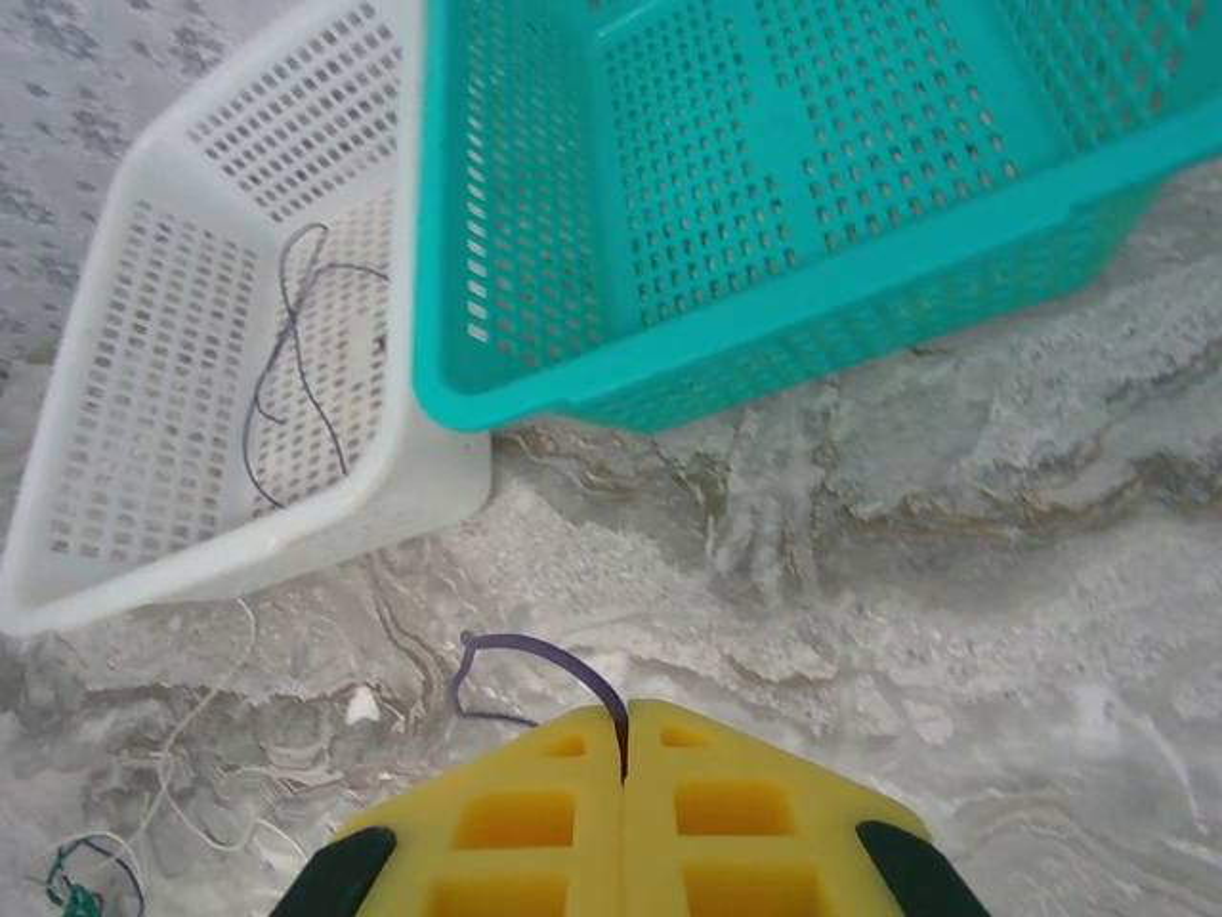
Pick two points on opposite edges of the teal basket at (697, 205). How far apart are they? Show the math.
True size: about 24.4 cm
Edge pixels: (421, 215), (1138, 215)
Size in pixels = 1138 - 421 = 717 px
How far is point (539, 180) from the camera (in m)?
0.360
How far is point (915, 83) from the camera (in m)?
0.329
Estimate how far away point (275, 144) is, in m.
0.496
